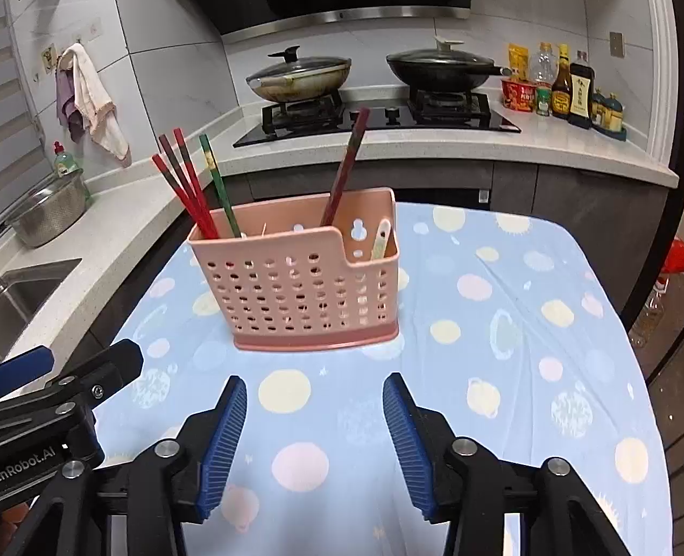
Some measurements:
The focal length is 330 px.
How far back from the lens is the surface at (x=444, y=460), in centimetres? 7.3 centimetres
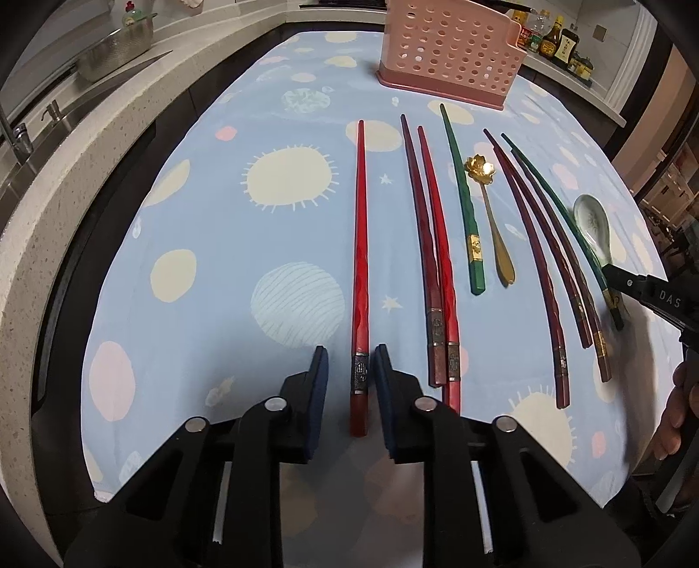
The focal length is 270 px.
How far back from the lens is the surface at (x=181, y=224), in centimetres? 15.1 centimetres
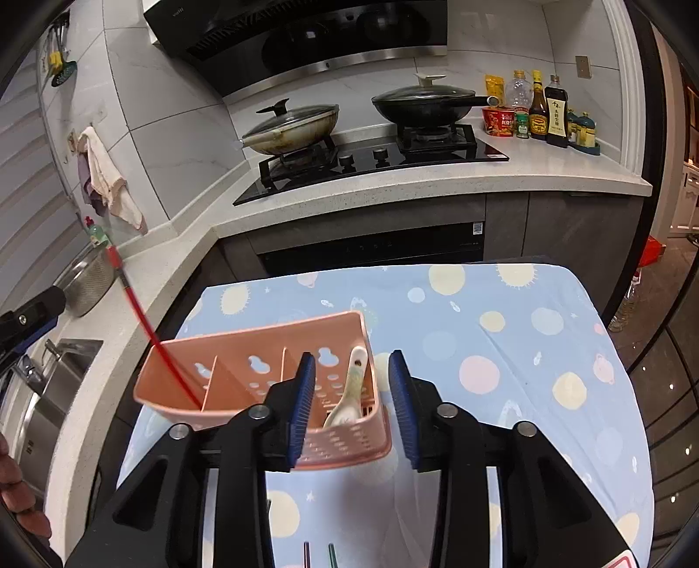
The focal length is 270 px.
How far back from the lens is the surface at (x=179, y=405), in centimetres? 19.4 centimetres
